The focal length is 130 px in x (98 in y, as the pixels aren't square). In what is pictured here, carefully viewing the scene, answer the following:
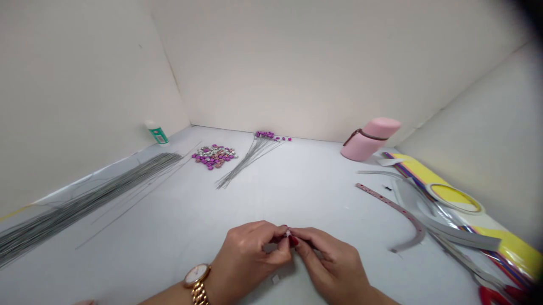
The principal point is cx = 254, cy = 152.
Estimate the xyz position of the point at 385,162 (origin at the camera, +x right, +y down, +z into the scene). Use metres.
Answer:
(0.409, 0.043, 0.414)

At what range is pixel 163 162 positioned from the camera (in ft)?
1.138

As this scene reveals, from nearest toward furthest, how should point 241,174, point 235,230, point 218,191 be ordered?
point 235,230 → point 218,191 → point 241,174

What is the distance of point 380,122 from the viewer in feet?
1.122

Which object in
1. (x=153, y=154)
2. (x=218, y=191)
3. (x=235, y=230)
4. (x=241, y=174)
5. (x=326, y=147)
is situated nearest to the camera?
(x=235, y=230)

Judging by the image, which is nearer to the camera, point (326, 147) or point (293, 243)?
point (293, 243)

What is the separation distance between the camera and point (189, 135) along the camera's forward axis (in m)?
0.483

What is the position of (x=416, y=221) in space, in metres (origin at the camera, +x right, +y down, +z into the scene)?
(0.317, 0.182, 0.259)

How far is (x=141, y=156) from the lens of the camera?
1.187ft

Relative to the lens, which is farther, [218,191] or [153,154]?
[153,154]

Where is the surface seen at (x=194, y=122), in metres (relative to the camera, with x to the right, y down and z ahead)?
(-0.254, -0.172, 0.554)

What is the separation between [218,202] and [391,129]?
0.481 m

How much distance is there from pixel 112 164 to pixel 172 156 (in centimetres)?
13.5

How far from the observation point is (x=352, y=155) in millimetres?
415

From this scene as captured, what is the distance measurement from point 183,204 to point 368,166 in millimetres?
512

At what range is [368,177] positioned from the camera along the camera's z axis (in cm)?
36.0

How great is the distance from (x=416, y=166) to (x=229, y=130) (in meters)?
0.618

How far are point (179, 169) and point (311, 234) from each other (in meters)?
0.322

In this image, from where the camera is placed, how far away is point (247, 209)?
0.846 feet

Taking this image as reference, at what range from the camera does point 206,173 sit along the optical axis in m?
0.329

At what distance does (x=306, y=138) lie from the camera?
52.2 cm

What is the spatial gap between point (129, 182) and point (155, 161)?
81 millimetres
